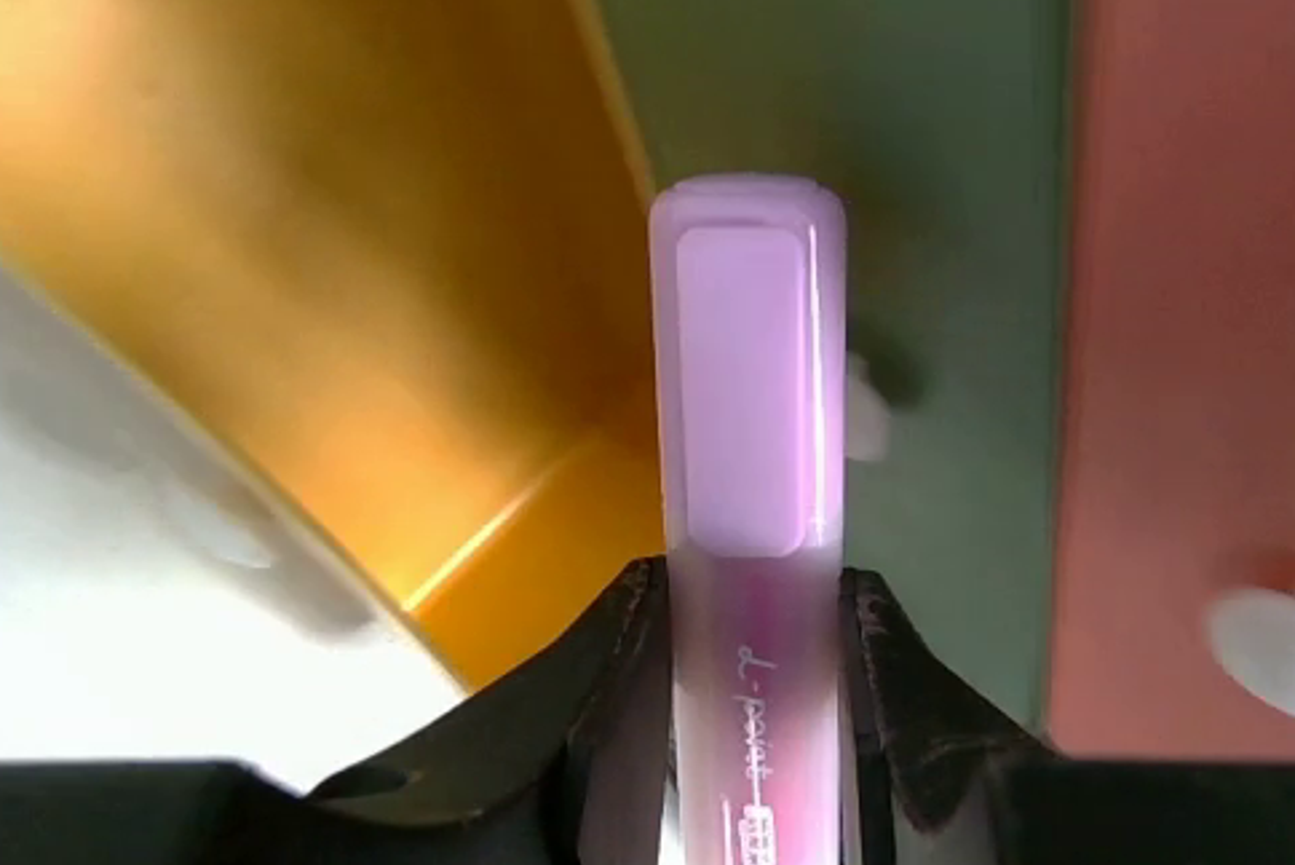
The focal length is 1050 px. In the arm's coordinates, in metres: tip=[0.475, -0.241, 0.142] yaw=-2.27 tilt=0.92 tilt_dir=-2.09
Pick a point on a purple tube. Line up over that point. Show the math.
Purple tube: at (742, 491)
Spot straight below the gripper: (276, 296)
Gap right in the picture ≈ -0.002 m
Gap up in the picture ≈ 0.021 m (measured in the arm's xy plane; from this camera angle, the point appears below the landing spot)
Picture right, in the arm's axes = (cos(yaw), sin(yaw)) = (cos(-2.27), sin(-2.27)) = (-0.644, -0.765)
Picture up, in the arm's axes = (-sin(yaw), cos(yaw)) = (0.765, -0.644)
Move = gap right * picture right + gap up * picture up = -0.002 * (-0.644, -0.765) + 0.021 * (0.765, -0.644) = (0.017, -0.012) m
Goal = tip + move = (0.475, -0.241) + (0.017, -0.012) = (0.492, -0.253) m
Length of the move = sqrt(0.017^2 + (-0.012)^2) = 0.021 m
Lined up before the move (within 0.02 m)? 0.021 >= 0.02, so no
